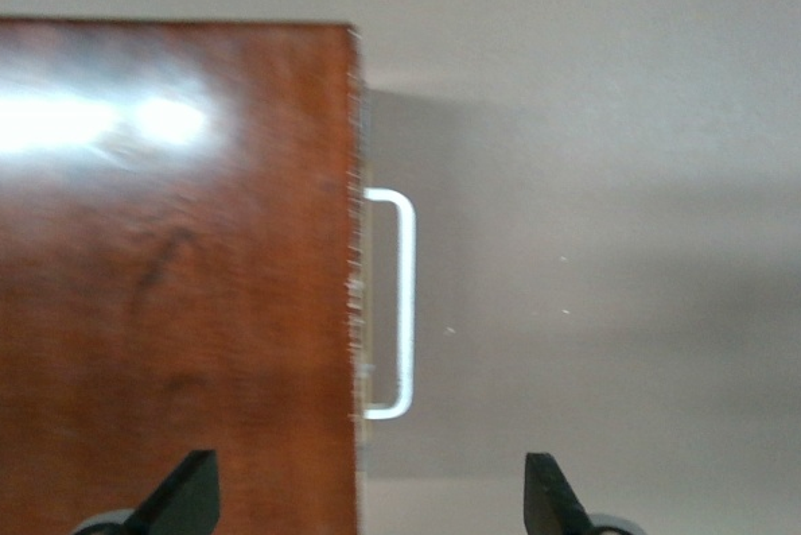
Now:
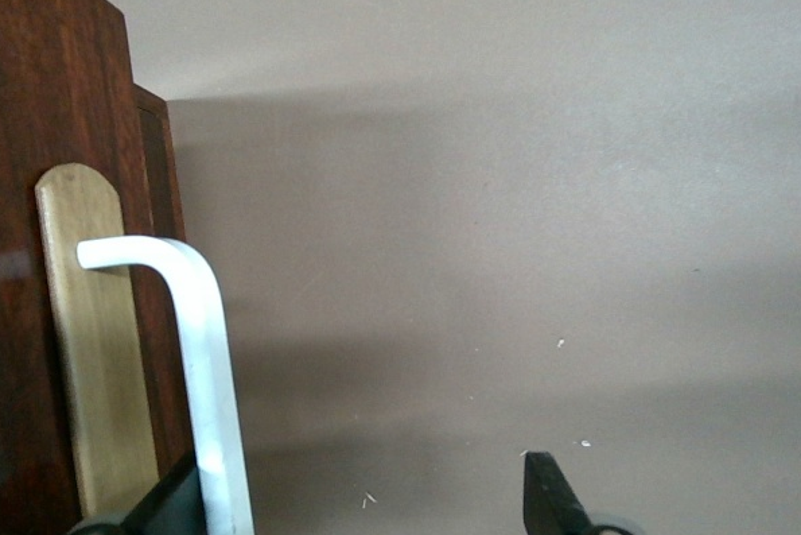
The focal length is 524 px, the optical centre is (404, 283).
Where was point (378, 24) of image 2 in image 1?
[496, 69]
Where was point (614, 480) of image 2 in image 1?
[574, 330]
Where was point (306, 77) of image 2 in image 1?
[450, 91]
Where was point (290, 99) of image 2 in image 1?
[439, 102]
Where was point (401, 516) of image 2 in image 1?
[464, 341]
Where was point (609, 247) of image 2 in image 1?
[593, 212]
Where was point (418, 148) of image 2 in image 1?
[506, 144]
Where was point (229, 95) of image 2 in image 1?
[403, 92]
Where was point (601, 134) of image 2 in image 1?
[600, 153]
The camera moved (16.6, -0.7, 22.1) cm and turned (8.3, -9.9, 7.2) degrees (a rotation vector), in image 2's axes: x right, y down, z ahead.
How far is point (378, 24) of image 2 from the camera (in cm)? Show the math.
Same point in image 1: (496, 69)
Lens distortion: small
With the camera's turn undone = (496, 69) rotated by (-8.3, 9.9, -7.2) degrees = (563, 131)
Parallax in x = 563 - 378 = 185 px
Pixels from centre = 563 - 404 = 159 px
Depth = (focal length * move right - pixels from centre * move ahead) / parallax = (524 * 16.6 - 159 * 22.1) / 185 = (8698.4 - 3513.9) / 185 = 5184.5 / 185 = 28.0 cm
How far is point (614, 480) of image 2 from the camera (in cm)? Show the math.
Same point in image 1: (574, 330)
Lens distortion: small
With the camera's turn undone = (574, 330) rotated by (-8.3, 9.9, -7.2) degrees = (696, 385)
Parallax in y = 385 - 480 = -95 px
Pixels from centre = 385 - 283 = 102 px
Depth = (focal length * move down - pixels from centre * move ahead) / parallax = (524 * (-0.7) - 102 * 22.1) / (-95) = (-366.8 - 2254.2) / (-95) = -2621 / (-95) = 27.6 cm
